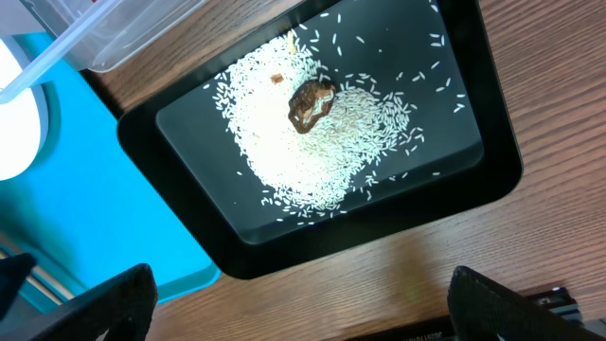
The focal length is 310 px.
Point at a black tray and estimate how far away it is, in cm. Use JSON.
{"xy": [187, 161], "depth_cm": 29.2}
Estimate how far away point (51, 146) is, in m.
0.30
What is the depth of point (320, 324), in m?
0.38
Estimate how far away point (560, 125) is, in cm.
23.6
